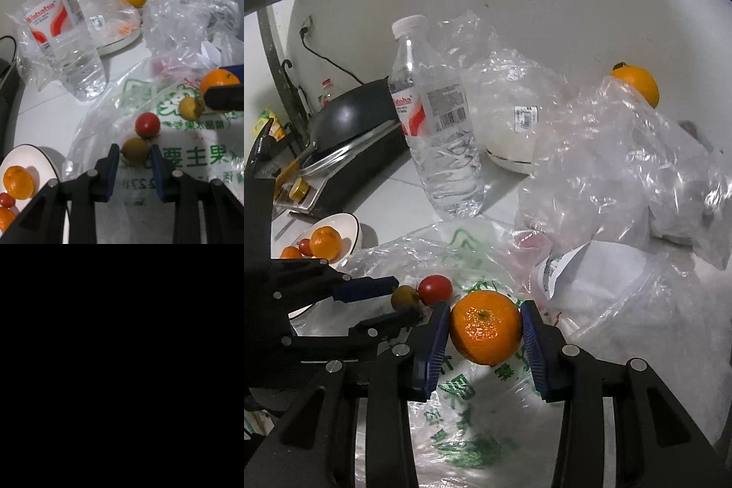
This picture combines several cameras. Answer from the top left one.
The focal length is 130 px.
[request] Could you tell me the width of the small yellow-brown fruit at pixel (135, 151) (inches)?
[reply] Somewhere near 1.0 inches.
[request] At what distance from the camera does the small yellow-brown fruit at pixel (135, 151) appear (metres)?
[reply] 0.115 metres from the camera.
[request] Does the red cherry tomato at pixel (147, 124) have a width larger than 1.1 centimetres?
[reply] Yes
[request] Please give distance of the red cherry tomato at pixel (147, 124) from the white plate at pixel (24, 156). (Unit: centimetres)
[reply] Approximately 16.9 centimetres.
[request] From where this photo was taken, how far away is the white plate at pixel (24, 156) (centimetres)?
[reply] I'd say 12.9 centimetres.
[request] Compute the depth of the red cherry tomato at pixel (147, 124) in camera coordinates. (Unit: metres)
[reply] Estimated at 0.125 metres.
